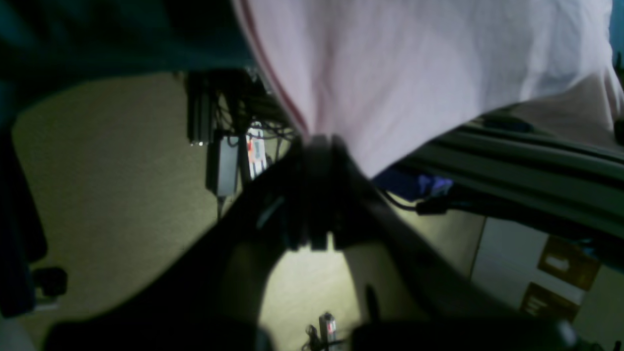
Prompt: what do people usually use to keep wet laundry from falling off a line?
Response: clothes pegs

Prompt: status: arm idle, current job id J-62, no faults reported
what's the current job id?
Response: the current job id is J-62.

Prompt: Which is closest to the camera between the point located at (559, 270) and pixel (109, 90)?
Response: Pixel (109, 90), I think.

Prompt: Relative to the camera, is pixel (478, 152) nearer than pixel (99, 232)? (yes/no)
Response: yes

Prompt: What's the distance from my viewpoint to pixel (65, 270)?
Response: Pixel (65, 270) sits about 32.8in away.

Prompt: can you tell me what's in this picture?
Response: a dark gripper reaches toward a large pale cloth, with teal material at the upper left, a beige surface below and some dark clutter around.

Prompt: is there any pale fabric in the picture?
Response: yes, there's a big piece of pale fabric near the top.

